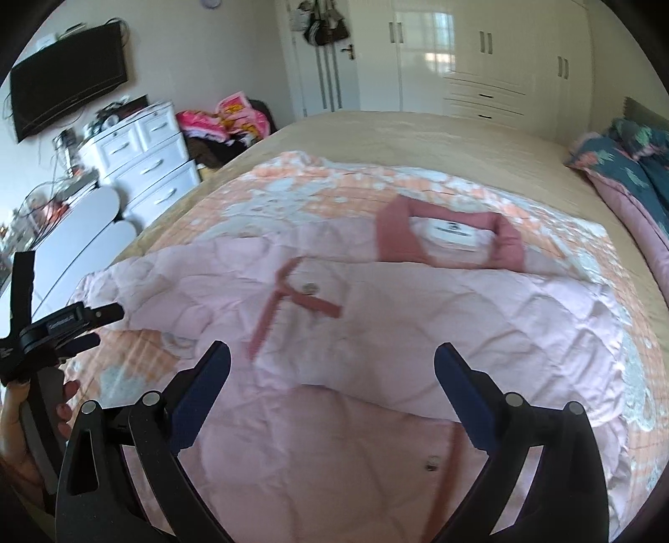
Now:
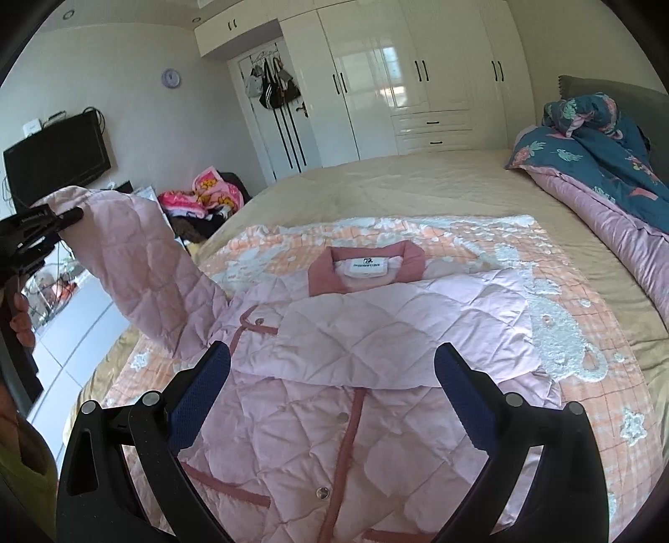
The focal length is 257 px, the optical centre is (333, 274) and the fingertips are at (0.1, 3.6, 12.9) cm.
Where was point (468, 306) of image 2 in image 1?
[582, 325]
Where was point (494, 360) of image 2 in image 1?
[603, 400]
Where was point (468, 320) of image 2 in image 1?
[585, 344]
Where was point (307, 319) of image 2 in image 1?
[391, 301]
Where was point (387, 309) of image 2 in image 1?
[501, 306]
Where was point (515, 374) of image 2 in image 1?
[611, 417]
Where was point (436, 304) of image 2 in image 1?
[555, 314]
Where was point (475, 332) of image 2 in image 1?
[592, 362]
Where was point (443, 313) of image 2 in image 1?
[563, 328]
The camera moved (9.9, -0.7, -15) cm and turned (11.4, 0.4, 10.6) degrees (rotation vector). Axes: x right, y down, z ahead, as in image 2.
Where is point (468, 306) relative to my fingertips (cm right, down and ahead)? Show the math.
In image 1: (582, 325)
Lens distortion: too large to triangulate
Estimated depth ≈ 31.9 cm
Right of the camera ≈ 18.7 cm
Down from the camera ≈ 4.5 cm
From the fingertips = (right, down, depth) − fingertips = (18.7, 4.5, 31.9) − (0.1, 3.6, 12.9) = (18.6, 0.9, 19.0) cm
Between the fingers? no
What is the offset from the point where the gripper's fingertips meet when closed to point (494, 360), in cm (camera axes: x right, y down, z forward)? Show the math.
In image 1: (603, 400)
Lens distortion: too large to triangulate
Estimated depth ≈ 24.9 cm
Right of the camera ≈ 19.3 cm
Down from the camera ≈ 10.3 cm
From the fingertips = (right, down, depth) − fingertips = (19.3, 10.3, 24.9) − (0.1, 3.6, 12.9) = (19.2, 6.7, 12.0) cm
Between the fingers? no
